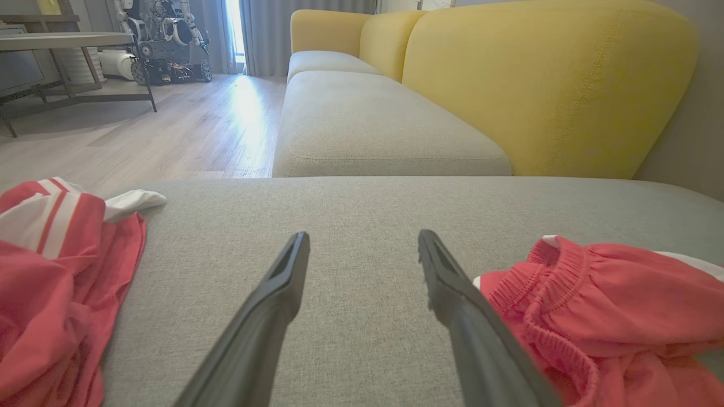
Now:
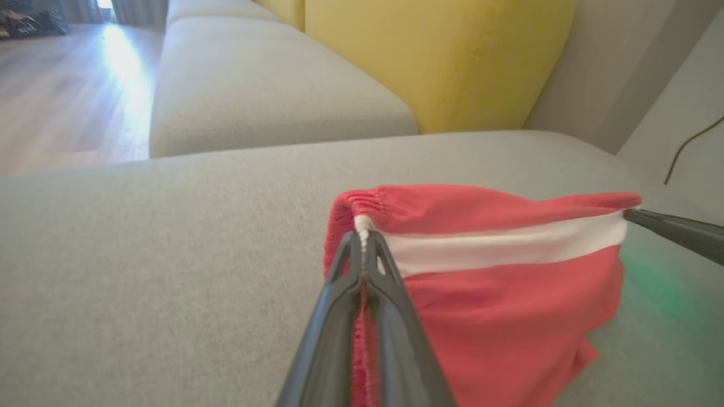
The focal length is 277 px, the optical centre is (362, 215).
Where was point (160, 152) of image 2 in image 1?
[284, 174]
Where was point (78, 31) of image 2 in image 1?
[218, 79]
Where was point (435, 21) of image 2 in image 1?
[537, 71]
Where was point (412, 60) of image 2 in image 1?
[509, 107]
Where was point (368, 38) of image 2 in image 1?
[464, 87]
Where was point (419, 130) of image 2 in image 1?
[513, 173]
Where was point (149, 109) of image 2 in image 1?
[265, 142]
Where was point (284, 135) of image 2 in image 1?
[383, 168]
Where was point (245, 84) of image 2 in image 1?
[355, 124]
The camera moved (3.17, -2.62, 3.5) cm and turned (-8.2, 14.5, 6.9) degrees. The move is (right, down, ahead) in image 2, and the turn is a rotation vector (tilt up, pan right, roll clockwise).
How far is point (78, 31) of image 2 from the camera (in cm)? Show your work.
Same point in image 1: (218, 79)
Lens distortion: too large to triangulate
Depth ~ 214.3 cm
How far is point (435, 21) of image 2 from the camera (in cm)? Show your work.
Same point in image 1: (537, 71)
Lens distortion: small
Without the rotation = (537, 71) rotated by (8.2, -14.5, -6.9) degrees = (442, 20)
Disparity in x = 442 - 435 = 7 px, too small to triangulate
Depth ~ 62.0 cm
